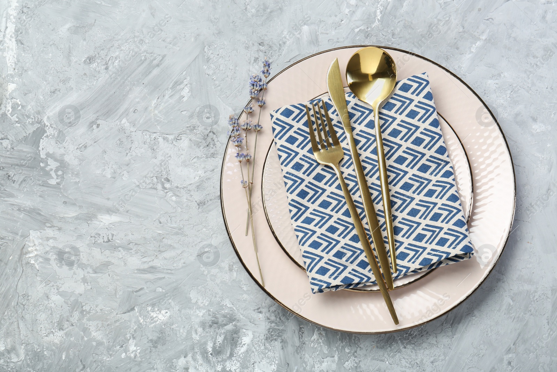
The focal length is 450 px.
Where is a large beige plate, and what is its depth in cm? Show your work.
Pixel: (428, 287)
Endpoints: (243, 264), (510, 155)
Span in pixels = sqrt((510 - 243)^2 + (264 - 155)^2) = 288 px
Actual span ≈ 26.9 cm
Depth = focal length * actual span / span in pixels = 450 * 26.9 / 288 = 42.0 cm
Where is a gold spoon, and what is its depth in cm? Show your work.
Pixel: (375, 91)
Endpoints: (368, 46), (395, 272)
Span in pixels = sqrt((395 - 368)^2 + (272 - 46)^2) = 228 px
Actual span ≈ 21.7 cm
Depth = focal length * actual span / span in pixels = 450 * 21.7 / 228 = 42.8 cm
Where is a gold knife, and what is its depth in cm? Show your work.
Pixel: (359, 168)
Endpoints: (332, 63), (390, 289)
Span in pixels = sqrt((390 - 332)^2 + (289 - 63)^2) = 233 px
Actual span ≈ 21.4 cm
Depth = focal length * actual span / span in pixels = 450 * 21.4 / 233 = 41.3 cm
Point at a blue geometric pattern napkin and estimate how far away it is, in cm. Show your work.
Pixel: (408, 187)
Endpoints: (373, 282), (398, 81)
Span in pixels = sqrt((398 - 373)^2 + (282 - 81)^2) = 203 px
Actual span ≈ 18.5 cm
Depth = focal length * actual span / span in pixels = 450 * 18.5 / 203 = 41.0 cm
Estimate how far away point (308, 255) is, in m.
0.41
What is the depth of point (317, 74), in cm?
43.7
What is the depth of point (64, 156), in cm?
50.4
